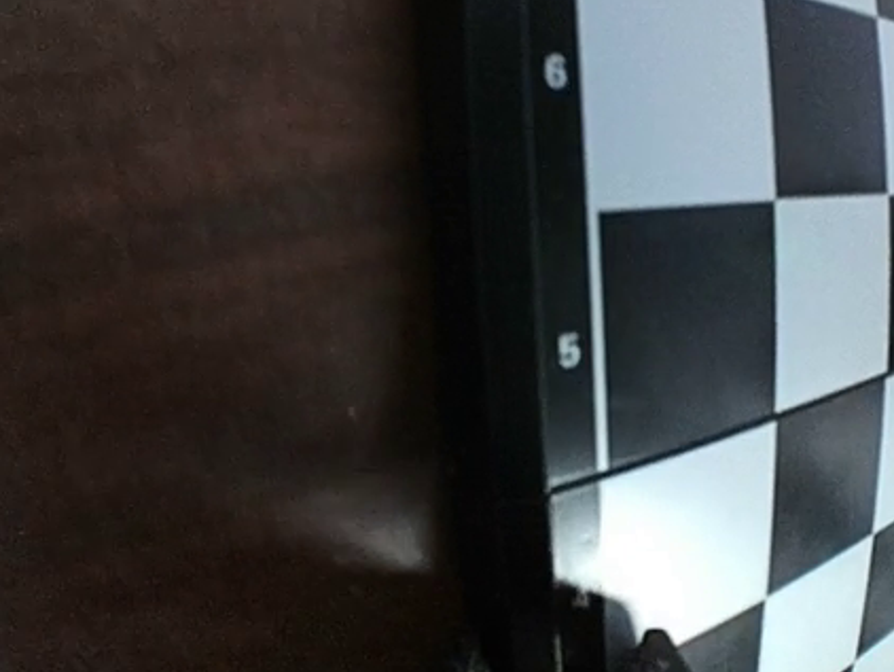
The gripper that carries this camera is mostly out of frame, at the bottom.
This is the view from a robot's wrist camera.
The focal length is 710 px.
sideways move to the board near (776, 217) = 3.3 centimeters right
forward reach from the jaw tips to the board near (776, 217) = 3.9 centimeters
